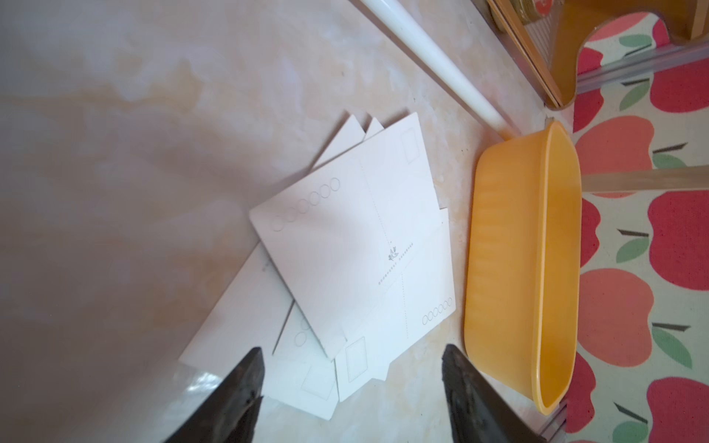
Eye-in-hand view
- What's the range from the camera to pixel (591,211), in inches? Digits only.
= 23.3
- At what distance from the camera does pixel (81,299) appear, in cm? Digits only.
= 8.3
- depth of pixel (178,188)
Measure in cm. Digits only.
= 9.9
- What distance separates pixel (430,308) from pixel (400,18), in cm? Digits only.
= 19.9
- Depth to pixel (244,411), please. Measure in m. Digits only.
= 0.080
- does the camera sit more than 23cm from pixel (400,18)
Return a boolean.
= False
